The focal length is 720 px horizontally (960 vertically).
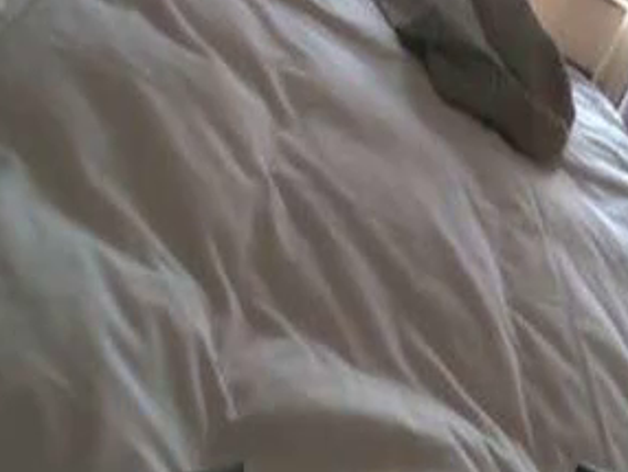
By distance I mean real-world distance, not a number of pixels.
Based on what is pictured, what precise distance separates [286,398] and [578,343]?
15.20 inches

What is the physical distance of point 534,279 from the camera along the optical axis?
32.48 inches

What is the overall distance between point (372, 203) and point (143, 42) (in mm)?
268

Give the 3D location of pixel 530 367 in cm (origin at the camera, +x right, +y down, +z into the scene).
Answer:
(22.2, 10.1, 71.0)

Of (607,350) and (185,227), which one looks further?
(607,350)

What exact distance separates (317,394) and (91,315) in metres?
0.174

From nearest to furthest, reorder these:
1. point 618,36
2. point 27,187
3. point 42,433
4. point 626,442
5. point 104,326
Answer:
point 42,433 → point 104,326 → point 27,187 → point 626,442 → point 618,36

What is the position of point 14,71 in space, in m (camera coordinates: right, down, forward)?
(-0.257, -0.107, 0.640)

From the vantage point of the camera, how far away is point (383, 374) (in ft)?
2.034

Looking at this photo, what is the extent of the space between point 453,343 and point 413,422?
123 mm

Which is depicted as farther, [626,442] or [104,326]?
[626,442]

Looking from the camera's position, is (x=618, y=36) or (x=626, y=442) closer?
(x=626, y=442)

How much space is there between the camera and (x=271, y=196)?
70.1cm

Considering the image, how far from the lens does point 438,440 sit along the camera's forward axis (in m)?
0.567

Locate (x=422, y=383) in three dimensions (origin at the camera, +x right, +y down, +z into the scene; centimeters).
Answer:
(9.8, 9.8, 62.8)

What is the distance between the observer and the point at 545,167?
114.3cm

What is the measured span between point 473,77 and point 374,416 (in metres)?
0.703

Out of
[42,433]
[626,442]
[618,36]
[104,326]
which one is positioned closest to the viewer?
[42,433]

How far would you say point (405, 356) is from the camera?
64.1cm

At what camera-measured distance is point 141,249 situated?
57.1cm

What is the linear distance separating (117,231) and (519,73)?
0.895 m

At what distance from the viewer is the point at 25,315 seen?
47.4 cm

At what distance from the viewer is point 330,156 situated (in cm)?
80.5
